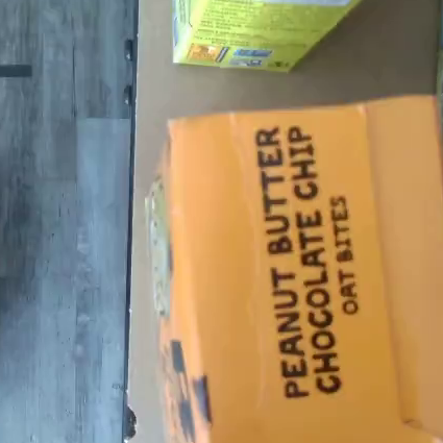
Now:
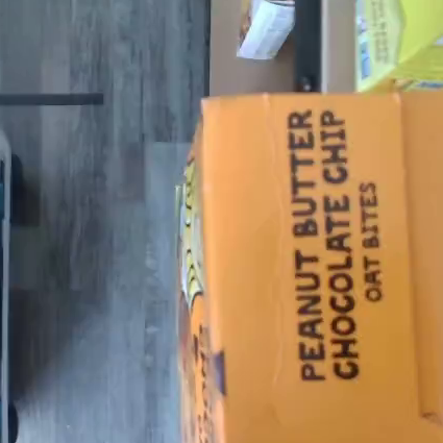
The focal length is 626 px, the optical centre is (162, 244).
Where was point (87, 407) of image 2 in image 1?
[13, 399]
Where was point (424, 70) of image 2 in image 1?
[228, 38]
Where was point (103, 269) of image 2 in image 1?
[32, 254]
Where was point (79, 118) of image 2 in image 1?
[6, 91]
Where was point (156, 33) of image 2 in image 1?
[90, 0]
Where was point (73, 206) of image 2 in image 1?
out of view
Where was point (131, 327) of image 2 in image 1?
[62, 316]
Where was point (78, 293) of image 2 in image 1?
[5, 280]
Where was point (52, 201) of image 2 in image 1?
out of view
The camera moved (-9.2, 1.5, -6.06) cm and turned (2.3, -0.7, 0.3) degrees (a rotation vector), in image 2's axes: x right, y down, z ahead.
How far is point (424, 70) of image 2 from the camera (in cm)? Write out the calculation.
In image 1: (228, 38)
Lens distortion: small
Corrected for the turn = (228, 38) rotated by (-2.3, 0.7, -0.3) degrees = (234, 65)
Shift in x = 234 - 424 = -190 px
Pixels from centre = 234 - 162 = 72 px
Depth = (focal length × move right - pixels from centre × move ahead) / shift = (626 × (-9.2) - 72 × (-6.06)) / (-190) = (-5759.2 - (-436.32)) / (-190) = -5322.88 / (-190) = 28.0 cm
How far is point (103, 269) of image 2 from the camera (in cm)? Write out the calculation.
In image 1: (32, 254)
Lens distortion: small
Corrected for the turn = (32, 254) rotated by (-2.3, 0.7, -0.3) degrees = (40, 280)
Shift in x = 40 - 103 = -63 px
Pixels from centre = 40 - 162 = -122 px
Depth = (focal length × move right - pixels from centre × move ahead) / shift = (626 × (-9.2) - (-122) × (-6.06)) / (-63) = (-5759.2 - 739.32) / (-63) = -6498.52 / (-63) = 103.2 cm
